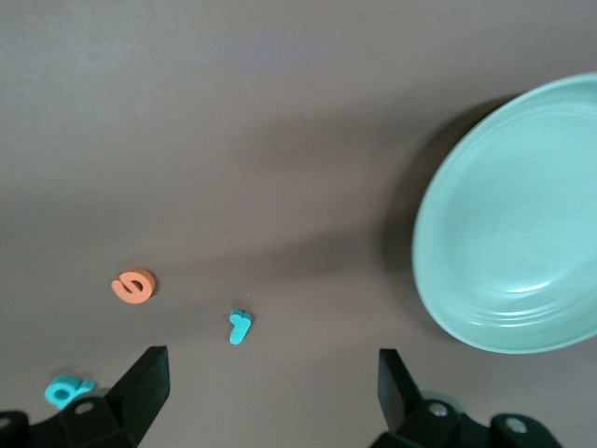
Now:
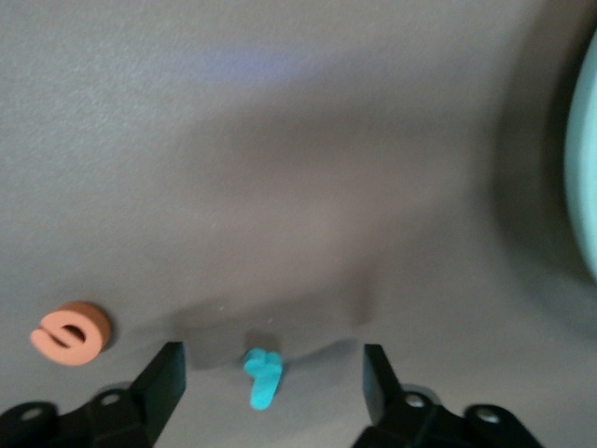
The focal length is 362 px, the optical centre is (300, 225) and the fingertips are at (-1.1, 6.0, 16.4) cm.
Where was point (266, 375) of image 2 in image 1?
[242, 324]
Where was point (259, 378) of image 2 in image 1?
[237, 325]
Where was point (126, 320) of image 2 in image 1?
[165, 282]
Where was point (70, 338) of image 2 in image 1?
[134, 288]
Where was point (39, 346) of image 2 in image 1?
[116, 290]
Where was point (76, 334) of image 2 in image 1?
[138, 286]
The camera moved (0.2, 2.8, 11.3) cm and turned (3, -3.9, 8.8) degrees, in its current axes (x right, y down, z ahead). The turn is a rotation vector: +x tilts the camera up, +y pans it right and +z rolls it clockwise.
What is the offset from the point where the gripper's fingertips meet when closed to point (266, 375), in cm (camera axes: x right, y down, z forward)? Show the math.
Match in image 1: (242, 324)
Lens distortion: small
Without the rotation = (242, 324) rotated by (-3, 3.9, -8.8) degrees = (284, 350)
Disparity in y = 350 - 375 = -25 px
Pixels from centre = 350 - 225 = 125 px
Depth = (focal length · move down - pixels from centre · move ahead) / disparity = (362 · 2.8 - 125 · 11.3) / (-25) = (1013.6 - 1412.5) / (-25) = -398.9 / (-25) = 16.0 cm
Right of the camera = (x - centre x) · depth / focal length = (266 - 300) · 16.0 / 362 = -1.5 cm
Down from the camera = (y - centre y) · depth / focal length = (375 - 225) · 16.0 / 362 = 6.6 cm
From the fingertips = (right, down, depth) - fingertips = (-1.5, 6.6, 16.0) - (-1.1, 6.0, 16.4) = (-0.4, 0.6, -0.4) cm
Between the fingers? yes
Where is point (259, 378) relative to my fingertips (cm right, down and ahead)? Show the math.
Match in image 1: (237, 325)
Lens distortion: small
Without the rotation = (237, 325) rotated by (-3, 3.9, -8.8) degrees = (279, 351)
Disparity in y = 351 - 378 = -27 px
Pixels from centre = 351 - 225 = 126 px
Depth = (focal length · move down - pixels from centre · move ahead) / disparity = (362 · 2.8 - 126 · 11.3) / (-27) = (1013.6 - 1423.8) / (-27) = -410.2 / (-27) = 15.2 cm
Right of the camera = (x - centre x) · depth / focal length = (259 - 300) · 15.2 / 362 = -1.7 cm
Down from the camera = (y - centre y) · depth / focal length = (378 - 225) · 15.2 / 362 = 6.4 cm
From the fingertips = (right, down, depth) - fingertips = (-1.7, 6.4, 15.2) - (-1.1, 6.0, 16.4) = (-0.6, 0.4, -1.2) cm
Between the fingers? yes
